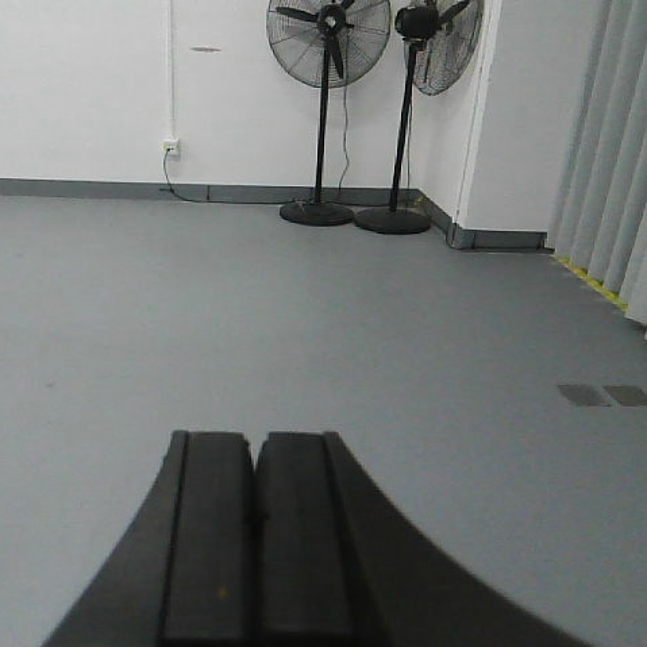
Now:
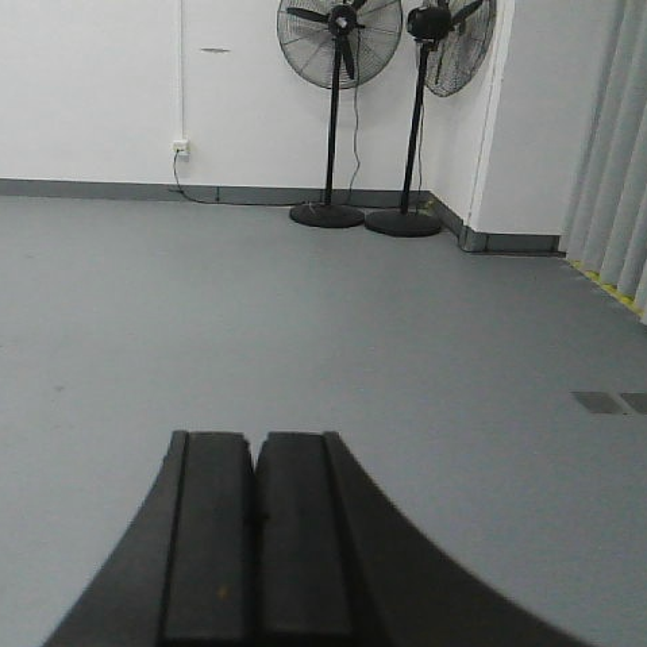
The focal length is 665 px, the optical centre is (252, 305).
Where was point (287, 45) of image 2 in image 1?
[276, 44]
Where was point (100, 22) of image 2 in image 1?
[90, 21]
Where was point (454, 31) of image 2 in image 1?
[442, 30]
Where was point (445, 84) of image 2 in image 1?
[433, 83]
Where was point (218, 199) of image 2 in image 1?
[208, 197]
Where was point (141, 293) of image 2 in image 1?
[131, 291]
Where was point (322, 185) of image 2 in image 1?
[311, 183]
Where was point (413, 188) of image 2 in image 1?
[402, 186]
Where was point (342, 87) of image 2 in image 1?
[331, 85]
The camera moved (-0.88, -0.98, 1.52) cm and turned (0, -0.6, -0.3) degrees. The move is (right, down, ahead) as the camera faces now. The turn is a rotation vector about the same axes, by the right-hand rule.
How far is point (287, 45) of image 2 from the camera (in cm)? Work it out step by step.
Match in image 1: (276, 44)
Lens distortion: small
With the camera's turn undone = (276, 44) rotated by (0, 0.6, 0.3) degrees = (284, 44)
Parallax in x = 284 - 287 = -3 px, too small to triangulate
Depth: about 345.1 cm
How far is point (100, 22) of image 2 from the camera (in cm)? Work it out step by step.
Match in image 1: (90, 21)
Lens distortion: small
With the camera's turn undone = (90, 21) rotated by (0, 0.6, 0.3) degrees = (99, 21)
Parallax in x = 99 - 100 = -1 px, too small to triangulate
Depth: about 345.1 cm
